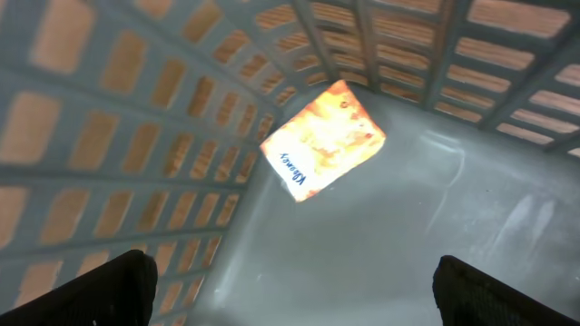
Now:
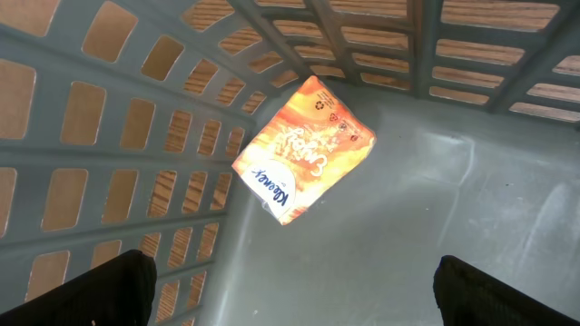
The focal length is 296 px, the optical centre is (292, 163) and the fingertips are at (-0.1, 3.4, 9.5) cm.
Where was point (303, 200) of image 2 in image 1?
[318, 182]
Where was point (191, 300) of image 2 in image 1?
[206, 259]
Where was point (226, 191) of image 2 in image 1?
[248, 169]
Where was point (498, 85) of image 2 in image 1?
[490, 107]
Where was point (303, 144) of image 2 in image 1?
[325, 136]
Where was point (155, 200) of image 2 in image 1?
[197, 163]
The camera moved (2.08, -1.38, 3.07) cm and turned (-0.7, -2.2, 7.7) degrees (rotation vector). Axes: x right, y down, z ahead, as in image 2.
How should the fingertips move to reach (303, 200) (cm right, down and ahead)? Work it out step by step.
Same point in image 1: (318, 182)
Lens distortion: small
Corrected for the turn = (318, 182) rotated by (0.7, 2.2, -7.7) degrees = (332, 174)
Disparity in x = 332 - 303 = 29 px
Pixels from centre = 332 - 292 = 40 px
Depth = (focal length × move right - pixels from centre × move ahead) / disparity = (296 × 2.08 - 40 × 3.07) / 29 = (615.68 - 122.8) / 29 = 492.88 / 29 = 17.0 cm
Right of the camera = (x - centre x) × depth / focal length = (303 - 292) × 17.0 / 296 = 0.6 cm
Down from the camera = (y - centre y) × depth / focal length = (200 - 163) × 17.0 / 296 = 2.1 cm
Offset = (right, down, depth) - fingertips = (0.6, 2.1, 17.0) - (-0.1, 3.4, 9.5) = (0.7, -1.3, 7.5) cm
Is that point where the fingertips would close? no
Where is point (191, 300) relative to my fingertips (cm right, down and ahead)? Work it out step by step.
Same point in image 1: (206, 259)
Lens distortion: small
Corrected for the turn = (206, 259) rotated by (0.7, 2.2, -7.7) degrees = (232, 264)
Disparity in x = 232 - 191 = 41 px
Pixels from centre = 232 - 292 = -60 px
Depth = (focal length × move right - pixels from centre × move ahead) / disparity = (296 × 2.08 - (-60) × 3.07) / 41 = (615.68 - (-184.2)) / 41 = 799.88 / 41 = 19.5 cm
Right of the camera = (x - centre x) × depth / focal length = (191 - 292) × 19.5 / 296 = -6.7 cm
Down from the camera = (y - centre y) × depth / focal length = (300 - 163) × 19.5 / 296 = 9.0 cm
Offset = (right, down, depth) - fingertips = (-6.7, 9.0, 19.5) - (-0.1, 3.4, 9.5) = (-6.6, 5.6, 10.0) cm
Is that point where the fingertips would close? no
